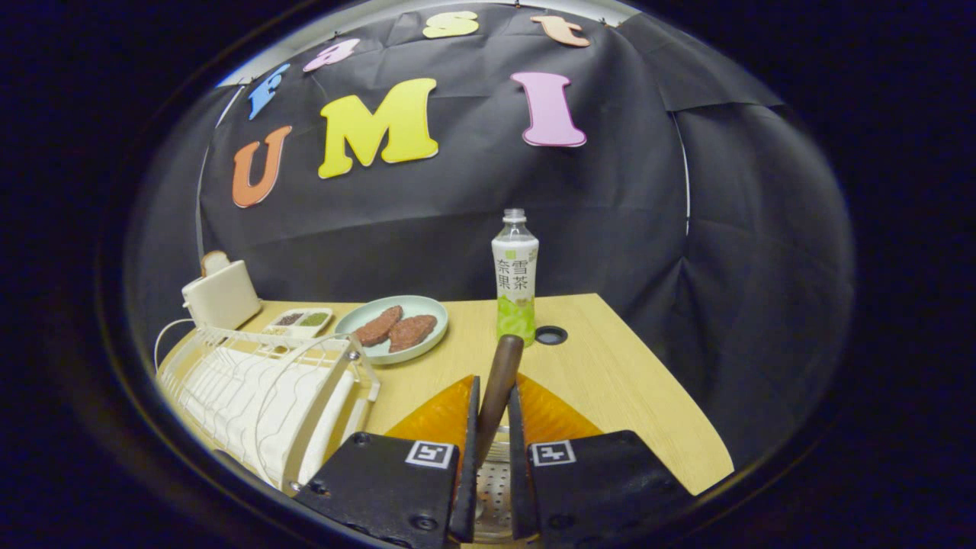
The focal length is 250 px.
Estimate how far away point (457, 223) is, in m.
0.541
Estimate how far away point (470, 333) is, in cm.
39.3
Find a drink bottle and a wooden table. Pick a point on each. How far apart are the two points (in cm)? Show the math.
Drink bottle: pixel (515, 277), depth ~ 29.0 cm
Wooden table: pixel (610, 374), depth ~ 27.0 cm
Gap across the image ~ 18.8 cm
Depth gap = 29.0 - 27.0 = 2.0 cm
Straight-line distance = sqrt(gap across the image**2 + depth gap**2) = sqrt(18.8**2 + 2.0**2) = 18.9 cm
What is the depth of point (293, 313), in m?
0.452
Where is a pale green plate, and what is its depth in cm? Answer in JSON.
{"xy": [359, 319], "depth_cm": 41.6}
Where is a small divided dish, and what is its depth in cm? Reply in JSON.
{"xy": [300, 320], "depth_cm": 40.3}
